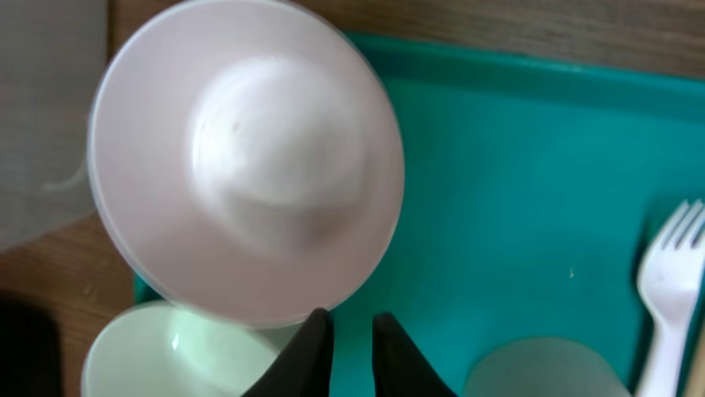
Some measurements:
Would rotating the camera to the left push the white bowl located at <246, 158> further from the centre of view?
A) no
B) yes
A) no
To drop the white bowl located at <246, 158> out of the shot soonest, which way should the camera pan, left or right?
A) left
B) right
B) right
